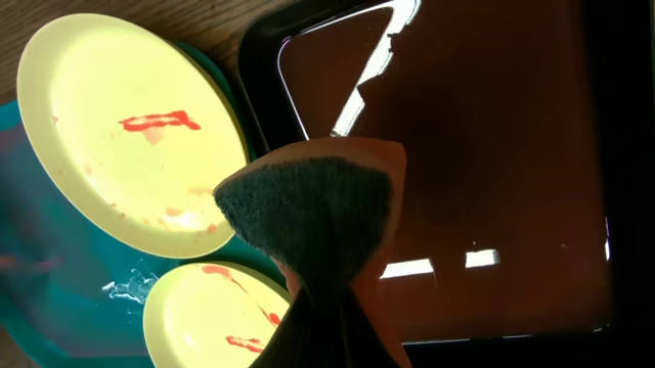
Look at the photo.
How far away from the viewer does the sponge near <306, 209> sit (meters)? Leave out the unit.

0.088

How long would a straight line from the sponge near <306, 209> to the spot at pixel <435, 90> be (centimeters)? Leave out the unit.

14.6

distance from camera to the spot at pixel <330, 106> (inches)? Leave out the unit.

8.6

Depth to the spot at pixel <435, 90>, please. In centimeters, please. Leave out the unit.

19.9

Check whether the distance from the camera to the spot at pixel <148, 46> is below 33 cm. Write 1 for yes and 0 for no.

1

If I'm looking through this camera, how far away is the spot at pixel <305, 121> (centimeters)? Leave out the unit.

22.6

